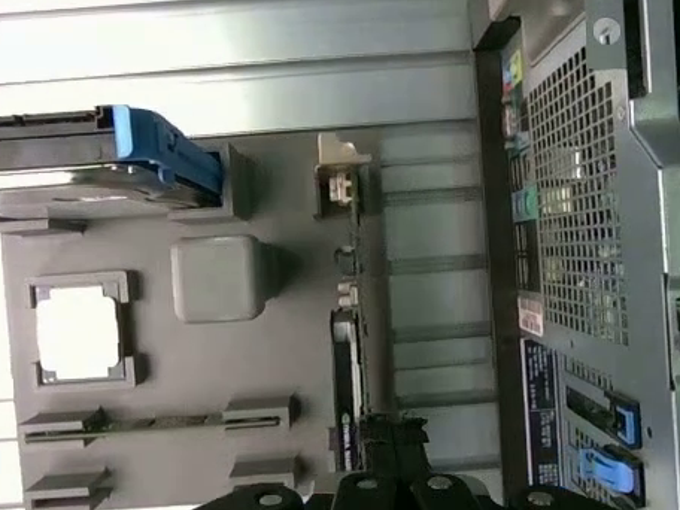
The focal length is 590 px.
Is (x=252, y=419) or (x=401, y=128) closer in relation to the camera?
(x=252, y=419)

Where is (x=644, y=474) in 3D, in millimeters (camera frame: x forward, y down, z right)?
(192, 74, 103)

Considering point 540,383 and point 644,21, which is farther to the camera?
point 540,383

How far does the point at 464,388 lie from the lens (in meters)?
0.34

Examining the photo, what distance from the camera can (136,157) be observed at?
0.18 meters

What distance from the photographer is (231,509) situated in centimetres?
9.7

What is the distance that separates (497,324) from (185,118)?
21.4cm

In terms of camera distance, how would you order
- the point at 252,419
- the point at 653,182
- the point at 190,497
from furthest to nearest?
1. the point at 190,497
2. the point at 252,419
3. the point at 653,182

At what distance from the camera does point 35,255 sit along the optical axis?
0.34m

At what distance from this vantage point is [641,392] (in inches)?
7.54

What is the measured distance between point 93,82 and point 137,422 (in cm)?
19.7

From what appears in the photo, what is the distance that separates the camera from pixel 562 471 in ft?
1.02

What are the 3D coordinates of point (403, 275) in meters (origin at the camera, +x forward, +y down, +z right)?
(0.341, 0.012, 0.037)

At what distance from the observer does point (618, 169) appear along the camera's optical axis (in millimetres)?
198

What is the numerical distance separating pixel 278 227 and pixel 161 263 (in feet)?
0.23

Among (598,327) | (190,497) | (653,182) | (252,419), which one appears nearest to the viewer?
(653,182)

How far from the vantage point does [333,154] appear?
0.22 metres

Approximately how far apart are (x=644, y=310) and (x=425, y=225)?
0.545ft

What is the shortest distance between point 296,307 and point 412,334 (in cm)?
6.9

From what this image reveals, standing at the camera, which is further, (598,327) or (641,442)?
(598,327)

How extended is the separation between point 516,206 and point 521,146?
0.03 metres

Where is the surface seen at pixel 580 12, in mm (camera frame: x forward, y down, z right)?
(222, -93, 92)

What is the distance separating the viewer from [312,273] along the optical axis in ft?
1.10
